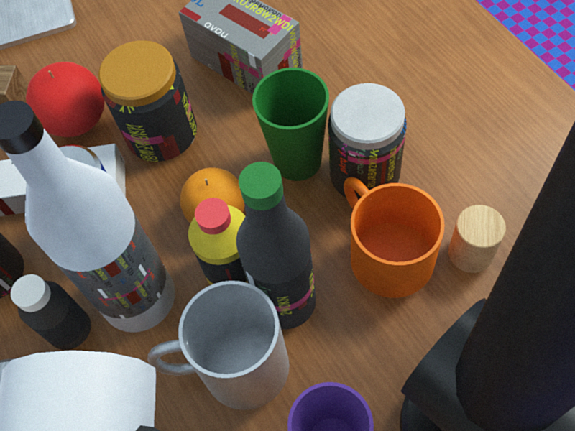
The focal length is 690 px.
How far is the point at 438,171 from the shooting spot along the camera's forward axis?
2.418 feet

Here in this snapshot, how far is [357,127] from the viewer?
2.079ft

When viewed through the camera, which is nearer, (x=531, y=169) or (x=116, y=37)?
(x=531, y=169)

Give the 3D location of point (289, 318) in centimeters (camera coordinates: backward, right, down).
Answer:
(-64.1, 0.2, 9.6)

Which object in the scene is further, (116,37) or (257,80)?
(116,37)

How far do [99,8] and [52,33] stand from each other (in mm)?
69

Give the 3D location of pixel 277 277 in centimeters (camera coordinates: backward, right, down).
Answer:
(-55.4, -0.8, 5.0)

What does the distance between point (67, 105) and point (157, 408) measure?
1.089 ft

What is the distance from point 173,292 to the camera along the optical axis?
0.687m

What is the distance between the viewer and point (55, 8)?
0.879m

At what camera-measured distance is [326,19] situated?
2.795ft

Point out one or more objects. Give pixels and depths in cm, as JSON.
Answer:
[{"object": "bottle", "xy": [275, 246], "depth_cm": 52.6}, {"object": "box", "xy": [241, 39], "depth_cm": 74.5}, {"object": "mug", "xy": [393, 237], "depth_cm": 70.0}]

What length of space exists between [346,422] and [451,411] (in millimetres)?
164

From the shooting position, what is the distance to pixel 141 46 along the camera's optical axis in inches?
27.56

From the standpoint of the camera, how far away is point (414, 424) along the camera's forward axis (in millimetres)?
582

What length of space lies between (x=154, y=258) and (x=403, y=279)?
22.8cm

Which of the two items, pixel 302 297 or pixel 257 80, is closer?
pixel 302 297

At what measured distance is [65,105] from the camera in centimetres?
73.5
